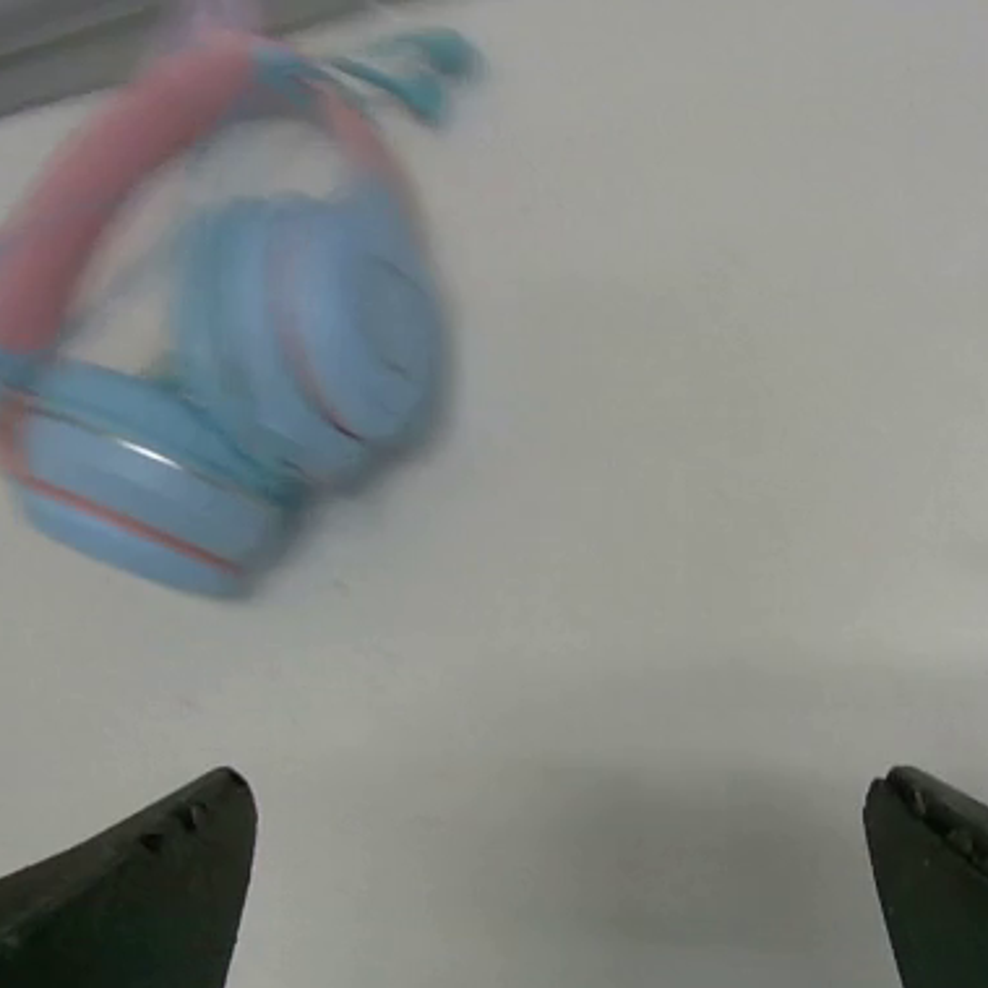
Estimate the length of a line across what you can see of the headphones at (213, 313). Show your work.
Actual span ≈ 19.1 cm
Opposite edges: (15, 492), (441, 108)
Span in pixels = √((441 − 15)² + (492 − 108)²) = 574 px
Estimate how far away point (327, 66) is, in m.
0.37
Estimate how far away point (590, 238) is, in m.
0.32
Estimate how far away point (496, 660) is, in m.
0.32
